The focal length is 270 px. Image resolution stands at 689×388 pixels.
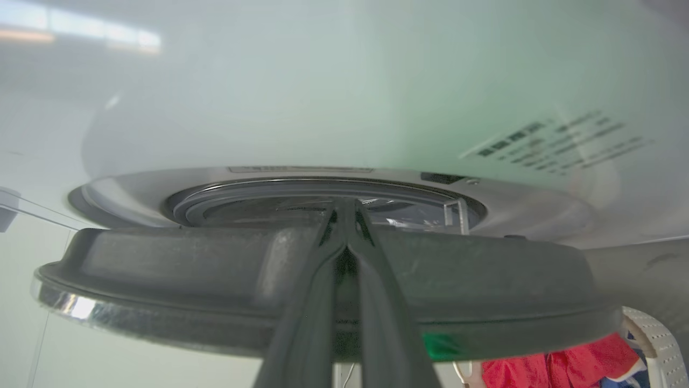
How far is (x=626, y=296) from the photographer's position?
383mm

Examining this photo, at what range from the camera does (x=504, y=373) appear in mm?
466
